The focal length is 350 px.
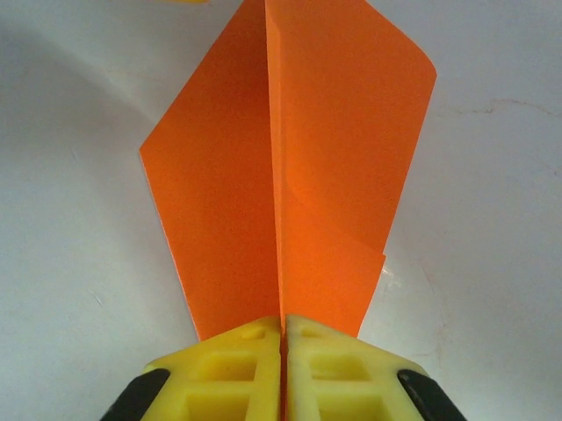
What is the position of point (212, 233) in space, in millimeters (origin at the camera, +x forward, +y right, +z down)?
(118, -23, 8)

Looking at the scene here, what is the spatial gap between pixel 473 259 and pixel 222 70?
0.130m

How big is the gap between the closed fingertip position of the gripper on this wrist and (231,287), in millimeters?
27

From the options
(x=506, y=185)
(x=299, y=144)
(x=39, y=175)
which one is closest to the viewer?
(x=39, y=175)

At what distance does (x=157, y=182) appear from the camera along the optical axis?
121mm

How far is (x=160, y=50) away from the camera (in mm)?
140

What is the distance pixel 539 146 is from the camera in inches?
6.81

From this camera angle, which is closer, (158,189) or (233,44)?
(158,189)

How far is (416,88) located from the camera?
0.165 metres

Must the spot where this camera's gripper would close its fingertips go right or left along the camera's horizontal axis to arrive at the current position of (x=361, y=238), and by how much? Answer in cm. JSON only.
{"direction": "right", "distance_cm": 3.0}

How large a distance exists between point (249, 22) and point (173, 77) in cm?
4.6

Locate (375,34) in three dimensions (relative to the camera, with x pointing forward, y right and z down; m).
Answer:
(0.169, 0.047, -0.087)

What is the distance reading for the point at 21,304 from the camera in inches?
3.97

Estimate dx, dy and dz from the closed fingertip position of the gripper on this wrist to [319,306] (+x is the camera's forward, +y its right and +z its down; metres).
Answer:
(0.025, 0.012, -0.001)

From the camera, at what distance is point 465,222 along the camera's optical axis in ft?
0.483

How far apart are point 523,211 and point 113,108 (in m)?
0.180

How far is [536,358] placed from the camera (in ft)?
0.439

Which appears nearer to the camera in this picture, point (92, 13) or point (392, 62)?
point (92, 13)

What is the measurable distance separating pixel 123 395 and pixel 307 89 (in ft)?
0.419

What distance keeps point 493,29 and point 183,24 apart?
0.565 feet

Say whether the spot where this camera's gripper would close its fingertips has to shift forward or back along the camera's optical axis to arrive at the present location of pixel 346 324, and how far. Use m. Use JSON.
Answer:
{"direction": "forward", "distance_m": 0.026}

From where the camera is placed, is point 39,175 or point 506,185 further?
point 506,185

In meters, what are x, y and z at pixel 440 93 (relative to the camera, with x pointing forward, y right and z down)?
(0.169, 0.079, -0.058)

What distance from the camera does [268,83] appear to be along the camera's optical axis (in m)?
0.143

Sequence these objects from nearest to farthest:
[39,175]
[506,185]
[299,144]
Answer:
[39,175]
[299,144]
[506,185]

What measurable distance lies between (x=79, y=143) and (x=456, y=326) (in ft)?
0.505

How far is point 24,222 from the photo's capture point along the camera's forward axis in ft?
0.355
